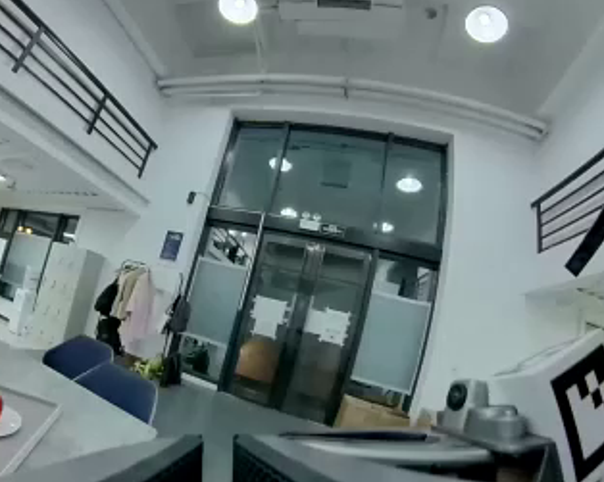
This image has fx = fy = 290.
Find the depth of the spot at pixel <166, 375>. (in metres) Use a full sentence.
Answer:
The spot at pixel <166, 375> sits 3.146 metres from the camera.
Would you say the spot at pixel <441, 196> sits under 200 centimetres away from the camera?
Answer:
Nope
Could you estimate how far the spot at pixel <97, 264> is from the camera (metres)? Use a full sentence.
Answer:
Along the camera's viewing axis, the spot at pixel <97, 264> is 3.821 metres out.
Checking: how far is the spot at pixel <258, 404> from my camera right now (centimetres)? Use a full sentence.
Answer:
The spot at pixel <258, 404> sits 353.7 centimetres from the camera.
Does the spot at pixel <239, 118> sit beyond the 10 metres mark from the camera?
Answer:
Nope
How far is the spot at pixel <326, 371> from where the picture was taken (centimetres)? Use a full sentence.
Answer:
The spot at pixel <326, 371> has a depth from the camera of 370.3 centimetres.
